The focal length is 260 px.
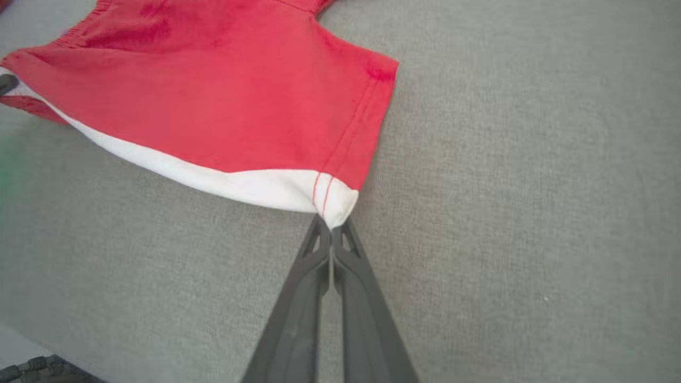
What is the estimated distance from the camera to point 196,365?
157mm

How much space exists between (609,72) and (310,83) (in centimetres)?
23.2

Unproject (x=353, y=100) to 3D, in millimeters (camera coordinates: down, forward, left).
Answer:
(-83, 191, -8)

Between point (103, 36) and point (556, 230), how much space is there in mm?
394

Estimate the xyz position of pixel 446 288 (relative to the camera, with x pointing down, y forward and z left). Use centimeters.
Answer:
(4.4, 15.1, -6.1)

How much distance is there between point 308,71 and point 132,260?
0.610 feet

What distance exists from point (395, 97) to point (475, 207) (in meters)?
0.098

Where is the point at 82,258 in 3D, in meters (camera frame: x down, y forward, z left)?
(0.034, 0.183, 0.193)

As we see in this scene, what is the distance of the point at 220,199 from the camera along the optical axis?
0.180m

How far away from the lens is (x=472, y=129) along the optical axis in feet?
0.582

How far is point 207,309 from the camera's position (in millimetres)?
164

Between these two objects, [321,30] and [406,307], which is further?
[321,30]

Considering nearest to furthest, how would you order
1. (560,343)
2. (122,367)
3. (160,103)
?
(560,343) < (122,367) < (160,103)

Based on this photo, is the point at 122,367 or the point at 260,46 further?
the point at 260,46

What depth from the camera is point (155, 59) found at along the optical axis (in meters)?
0.217

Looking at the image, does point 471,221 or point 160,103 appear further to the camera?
point 160,103

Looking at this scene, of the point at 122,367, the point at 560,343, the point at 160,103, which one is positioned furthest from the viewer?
the point at 160,103

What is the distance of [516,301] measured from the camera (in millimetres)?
146

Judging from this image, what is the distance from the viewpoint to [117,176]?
0.636ft

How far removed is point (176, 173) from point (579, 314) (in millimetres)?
262

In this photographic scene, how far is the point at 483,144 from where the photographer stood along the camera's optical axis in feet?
0.568

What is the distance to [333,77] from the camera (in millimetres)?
195
